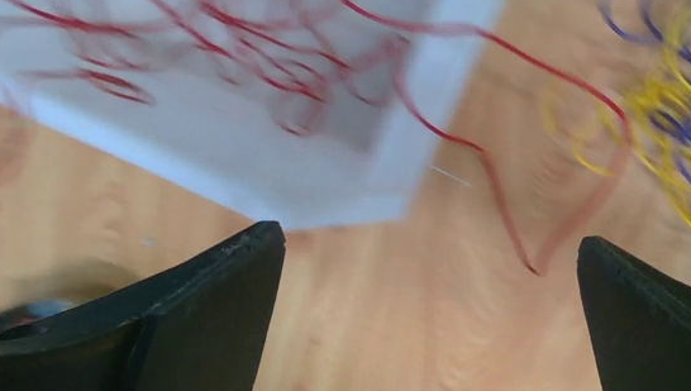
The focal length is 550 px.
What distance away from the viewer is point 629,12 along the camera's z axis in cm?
21.1

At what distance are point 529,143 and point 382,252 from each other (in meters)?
0.10

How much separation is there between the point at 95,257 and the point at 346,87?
7.35 inches

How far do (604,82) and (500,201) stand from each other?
74 millimetres

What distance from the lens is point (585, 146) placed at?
0.779ft

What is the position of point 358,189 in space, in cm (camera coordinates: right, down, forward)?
(0.6, -0.3, 22.8)

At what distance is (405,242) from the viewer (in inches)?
11.08

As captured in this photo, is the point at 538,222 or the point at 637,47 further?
the point at 538,222

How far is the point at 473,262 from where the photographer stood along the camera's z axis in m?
0.28

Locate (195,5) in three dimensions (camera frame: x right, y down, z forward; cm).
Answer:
(-6.7, -8.7, 25.8)

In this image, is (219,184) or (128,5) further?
(128,5)

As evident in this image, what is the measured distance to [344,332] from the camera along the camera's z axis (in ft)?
1.03

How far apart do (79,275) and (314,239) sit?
0.15 meters

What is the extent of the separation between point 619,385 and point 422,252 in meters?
0.17

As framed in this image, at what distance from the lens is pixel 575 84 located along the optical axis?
0.23m

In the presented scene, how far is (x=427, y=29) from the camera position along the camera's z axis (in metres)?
0.20

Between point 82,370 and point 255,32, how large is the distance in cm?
20.5

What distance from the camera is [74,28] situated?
0.24 meters

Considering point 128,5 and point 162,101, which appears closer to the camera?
point 162,101

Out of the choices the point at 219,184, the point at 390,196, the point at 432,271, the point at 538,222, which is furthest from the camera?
the point at 432,271

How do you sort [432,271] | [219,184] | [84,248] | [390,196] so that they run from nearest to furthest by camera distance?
1. [219,184]
2. [390,196]
3. [432,271]
4. [84,248]

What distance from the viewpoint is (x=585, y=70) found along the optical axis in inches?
8.85

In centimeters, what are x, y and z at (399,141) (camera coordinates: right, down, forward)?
(2.2, -2.2, 21.8)
